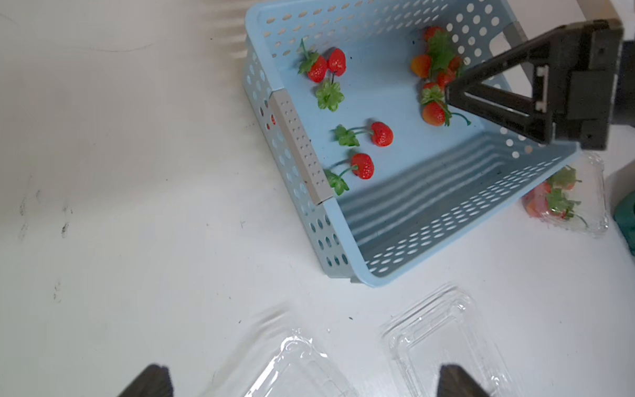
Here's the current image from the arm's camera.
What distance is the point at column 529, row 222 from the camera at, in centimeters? That's 43 cm.
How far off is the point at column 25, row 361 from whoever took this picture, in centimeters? That's 22 cm.
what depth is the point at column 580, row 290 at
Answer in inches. Close to 17 in.
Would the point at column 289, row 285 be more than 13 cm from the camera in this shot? yes
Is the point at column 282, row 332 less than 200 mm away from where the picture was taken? no
